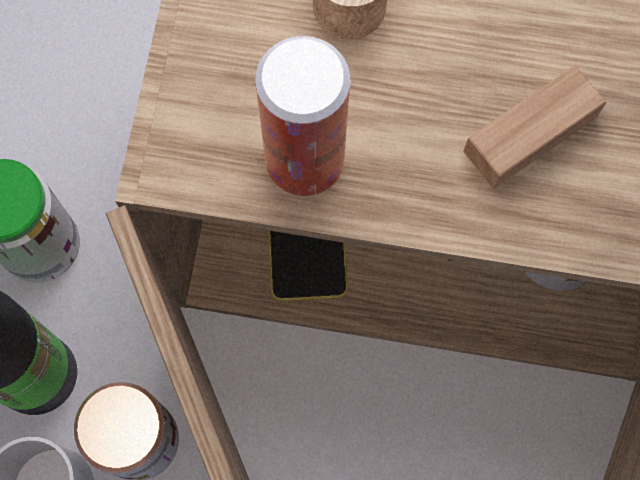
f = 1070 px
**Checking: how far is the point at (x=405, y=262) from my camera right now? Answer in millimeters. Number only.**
1018

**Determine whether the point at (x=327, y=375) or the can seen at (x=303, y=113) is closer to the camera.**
can seen at (x=303, y=113)

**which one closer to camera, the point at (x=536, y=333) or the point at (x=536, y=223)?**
point at (x=536, y=223)

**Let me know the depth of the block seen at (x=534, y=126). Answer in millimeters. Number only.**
704

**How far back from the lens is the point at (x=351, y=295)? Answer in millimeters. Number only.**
1009

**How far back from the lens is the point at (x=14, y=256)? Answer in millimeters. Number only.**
929

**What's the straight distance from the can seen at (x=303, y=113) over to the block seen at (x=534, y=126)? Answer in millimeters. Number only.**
188

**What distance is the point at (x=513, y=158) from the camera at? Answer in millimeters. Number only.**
698

